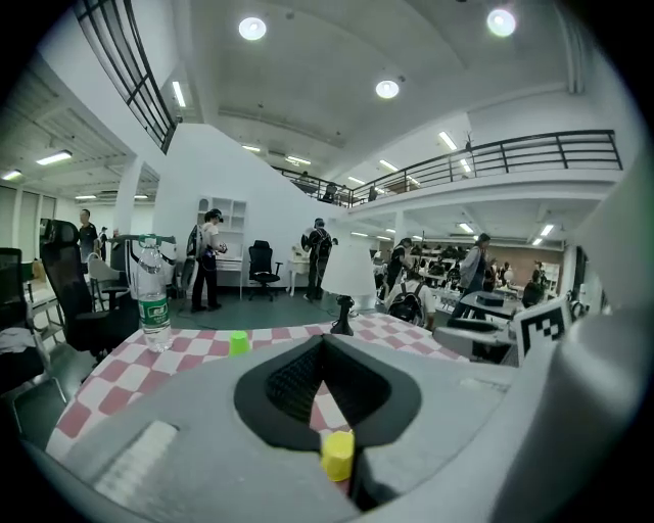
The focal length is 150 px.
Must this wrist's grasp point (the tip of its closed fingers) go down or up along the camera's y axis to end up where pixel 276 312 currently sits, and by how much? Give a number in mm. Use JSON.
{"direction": "down", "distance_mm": 835}

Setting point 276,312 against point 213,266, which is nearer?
point 213,266

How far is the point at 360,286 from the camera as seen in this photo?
513 millimetres

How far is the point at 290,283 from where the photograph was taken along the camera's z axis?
11.823ft

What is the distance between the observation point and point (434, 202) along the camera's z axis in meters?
3.017

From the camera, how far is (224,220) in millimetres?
2726

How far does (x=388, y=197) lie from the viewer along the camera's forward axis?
13.514ft

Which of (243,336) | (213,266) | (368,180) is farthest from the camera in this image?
(368,180)

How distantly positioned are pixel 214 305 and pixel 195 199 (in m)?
2.095

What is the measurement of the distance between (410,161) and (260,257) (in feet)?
23.921

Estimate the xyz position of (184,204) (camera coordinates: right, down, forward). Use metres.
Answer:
(-2.699, -1.063, 2.362)

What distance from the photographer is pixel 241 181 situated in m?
2.858

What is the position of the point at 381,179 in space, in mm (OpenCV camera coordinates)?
(2019, -2692, 4714)

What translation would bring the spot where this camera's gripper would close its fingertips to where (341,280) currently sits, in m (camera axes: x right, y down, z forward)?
(0.060, 0.021, 0.412)

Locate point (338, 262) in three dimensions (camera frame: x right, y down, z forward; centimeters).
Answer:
(6.0, 1.2, 54.7)

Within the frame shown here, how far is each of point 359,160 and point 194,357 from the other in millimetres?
7210

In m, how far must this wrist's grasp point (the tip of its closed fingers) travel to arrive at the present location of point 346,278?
0.416

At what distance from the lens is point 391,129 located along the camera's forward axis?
390.2 cm

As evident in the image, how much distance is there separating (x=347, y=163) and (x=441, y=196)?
4823 mm

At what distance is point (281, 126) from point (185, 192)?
4805mm

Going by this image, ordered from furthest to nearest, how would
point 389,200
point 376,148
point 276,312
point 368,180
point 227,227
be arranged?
point 368,180, point 376,148, point 389,200, point 227,227, point 276,312

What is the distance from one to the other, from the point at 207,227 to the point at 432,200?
14.724 ft

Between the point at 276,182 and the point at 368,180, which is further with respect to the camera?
the point at 368,180

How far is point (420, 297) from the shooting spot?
53.98 inches

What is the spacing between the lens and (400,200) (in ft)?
12.522

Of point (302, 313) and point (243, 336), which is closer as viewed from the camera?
point (243, 336)

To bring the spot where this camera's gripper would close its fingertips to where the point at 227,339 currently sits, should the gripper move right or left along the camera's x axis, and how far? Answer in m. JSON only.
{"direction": "left", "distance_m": 0.339}
